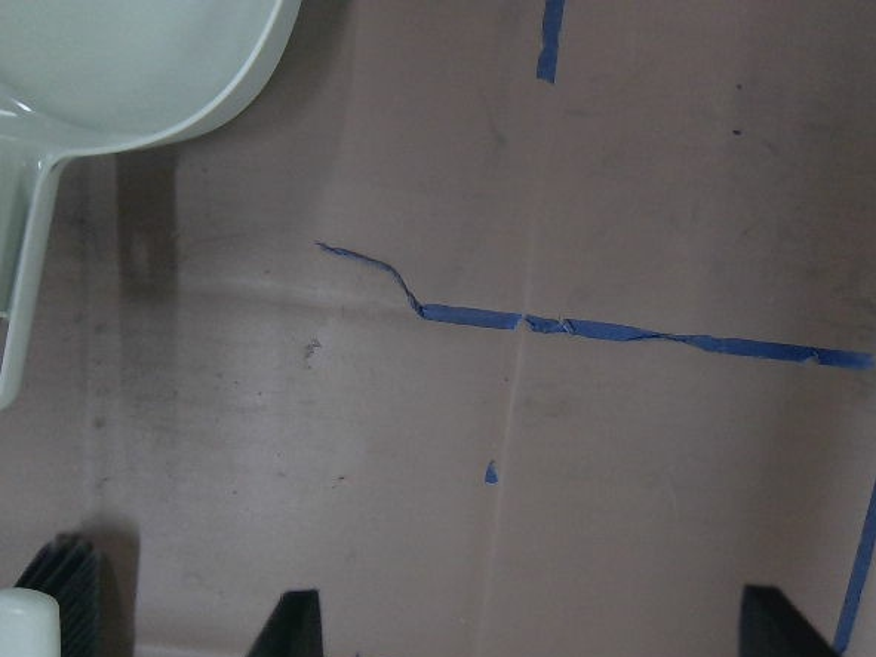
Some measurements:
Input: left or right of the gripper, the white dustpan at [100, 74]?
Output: Left
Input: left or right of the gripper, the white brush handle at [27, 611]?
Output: Left
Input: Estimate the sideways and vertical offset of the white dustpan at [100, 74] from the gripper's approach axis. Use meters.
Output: Left 0.221 meters, up 0.188 meters
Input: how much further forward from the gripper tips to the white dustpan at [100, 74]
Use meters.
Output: 0.240 meters
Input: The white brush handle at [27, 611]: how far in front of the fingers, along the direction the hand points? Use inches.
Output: 8.5 inches
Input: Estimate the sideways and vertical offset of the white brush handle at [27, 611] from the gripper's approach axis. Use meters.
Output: Left 0.267 meters, down 0.111 meters
